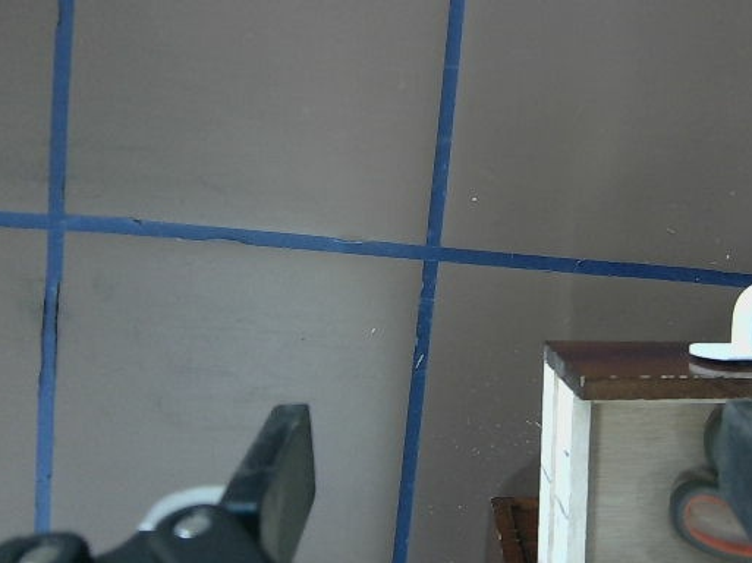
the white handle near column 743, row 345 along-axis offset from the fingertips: 145 millimetres
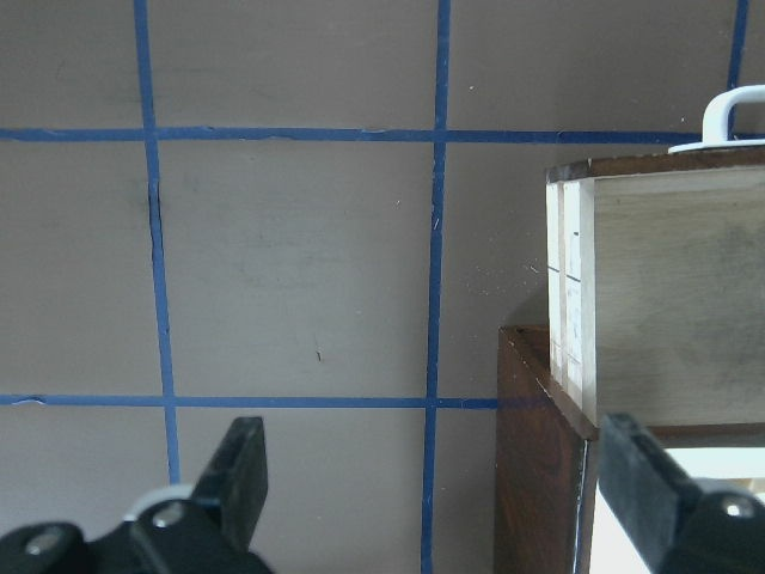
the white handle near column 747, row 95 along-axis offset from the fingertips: 184 millimetres
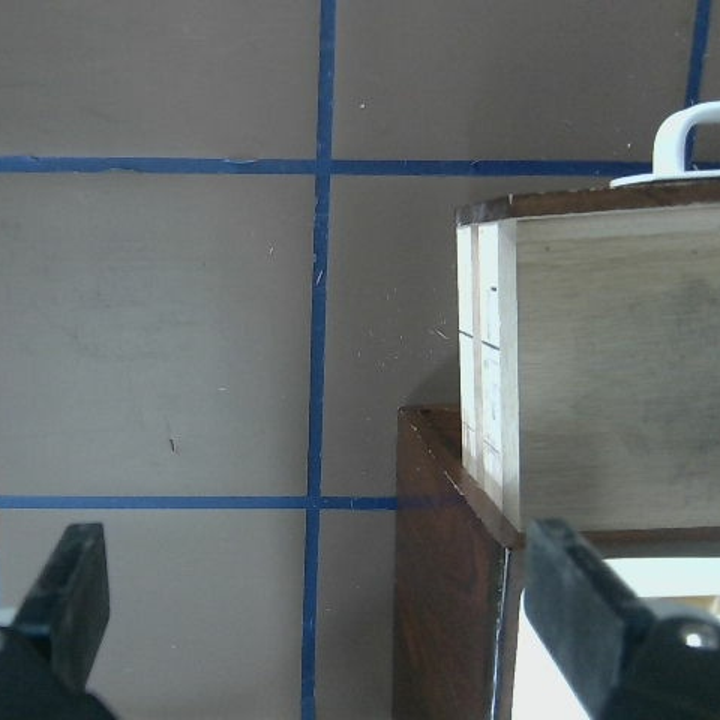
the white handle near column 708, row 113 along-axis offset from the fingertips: 181 millimetres
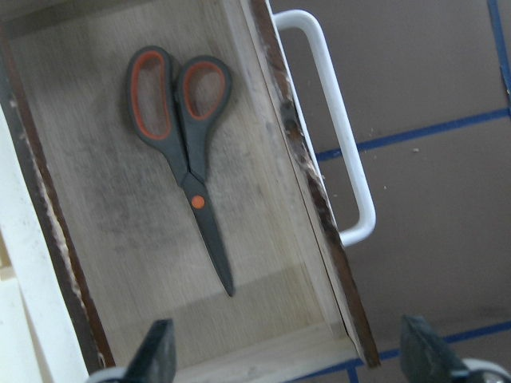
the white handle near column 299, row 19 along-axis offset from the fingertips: 102 millimetres
